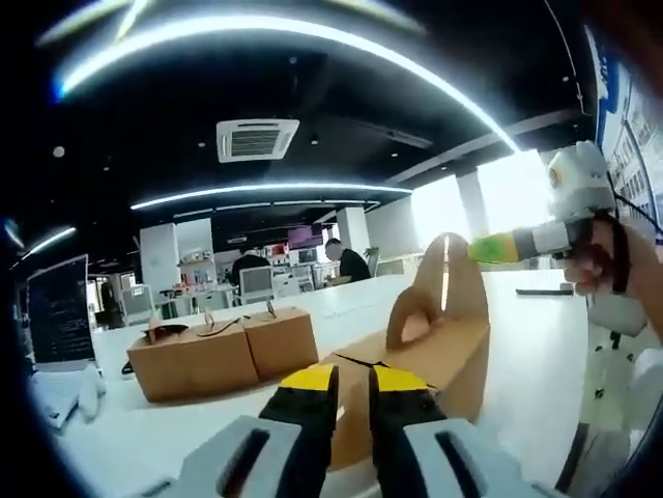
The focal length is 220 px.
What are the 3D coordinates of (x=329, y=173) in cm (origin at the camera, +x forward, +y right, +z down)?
(408.2, -36.5, -185.5)

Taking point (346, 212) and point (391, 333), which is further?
point (346, 212)

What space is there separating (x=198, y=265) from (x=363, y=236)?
162.39 inches

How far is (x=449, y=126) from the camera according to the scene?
2717mm

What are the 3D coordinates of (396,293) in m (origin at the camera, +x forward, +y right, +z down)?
(0.796, 0.179, 0.098)

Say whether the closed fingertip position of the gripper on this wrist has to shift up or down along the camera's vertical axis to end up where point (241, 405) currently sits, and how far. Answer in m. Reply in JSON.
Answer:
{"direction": "down", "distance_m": 0.120}

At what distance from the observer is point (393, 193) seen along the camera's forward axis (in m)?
5.234

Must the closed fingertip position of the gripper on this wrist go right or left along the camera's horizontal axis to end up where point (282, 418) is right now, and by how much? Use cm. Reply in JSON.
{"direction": "left", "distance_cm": 2.1}

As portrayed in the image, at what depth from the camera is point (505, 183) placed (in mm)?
3301

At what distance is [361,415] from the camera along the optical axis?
9.1cm

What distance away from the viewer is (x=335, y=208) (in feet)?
19.362

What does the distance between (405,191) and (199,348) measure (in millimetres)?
5473

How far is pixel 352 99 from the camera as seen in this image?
79.83 inches

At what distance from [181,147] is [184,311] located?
119.95 inches

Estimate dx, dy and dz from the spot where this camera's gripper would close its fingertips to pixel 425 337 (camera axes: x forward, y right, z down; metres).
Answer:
(0.020, 0.058, 0.000)

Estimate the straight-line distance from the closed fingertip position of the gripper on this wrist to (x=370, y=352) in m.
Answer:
0.022

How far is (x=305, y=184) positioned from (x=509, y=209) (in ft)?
13.452

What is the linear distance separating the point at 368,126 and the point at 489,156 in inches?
106.99

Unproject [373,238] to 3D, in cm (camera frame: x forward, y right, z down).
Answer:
(620.9, 72.5, -81.9)

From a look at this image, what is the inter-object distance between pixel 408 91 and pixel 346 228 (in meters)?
4.021

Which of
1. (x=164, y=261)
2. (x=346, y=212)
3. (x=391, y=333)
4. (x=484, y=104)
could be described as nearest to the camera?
(x=391, y=333)

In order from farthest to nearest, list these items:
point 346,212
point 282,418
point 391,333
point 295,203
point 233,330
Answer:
point 346,212 → point 295,203 → point 233,330 → point 391,333 → point 282,418

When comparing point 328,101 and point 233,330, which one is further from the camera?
point 328,101

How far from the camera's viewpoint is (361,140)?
9.978 ft

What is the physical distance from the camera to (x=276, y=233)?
19.382ft

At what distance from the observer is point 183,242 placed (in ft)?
10.695

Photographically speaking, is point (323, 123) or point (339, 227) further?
point (339, 227)
